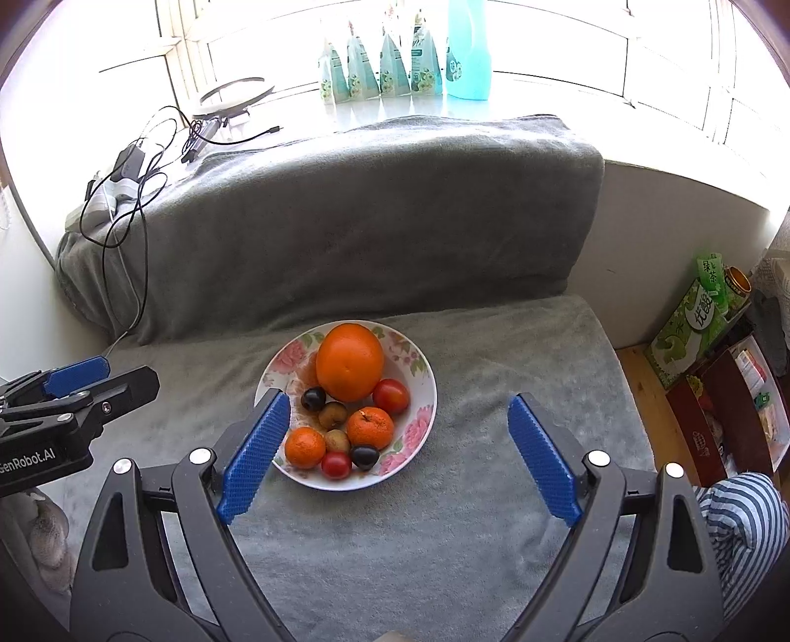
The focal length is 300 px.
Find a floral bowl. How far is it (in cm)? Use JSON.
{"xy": [292, 369], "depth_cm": 31.1}
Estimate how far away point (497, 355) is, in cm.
31.8
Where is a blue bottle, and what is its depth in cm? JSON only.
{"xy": [467, 70], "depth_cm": 41.2}
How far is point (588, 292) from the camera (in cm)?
41.8
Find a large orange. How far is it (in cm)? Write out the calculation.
Location: (349, 362)
Edge pixels: (328, 394), (370, 331)
Apparent size = √((370 - 328)² + (394 - 331)²) = 76 px
Real size ≈ 7.0 cm
Depth = focal length × real size / apparent size = 300 × 7.0 / 76 = 27.6 cm
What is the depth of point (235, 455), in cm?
7.1
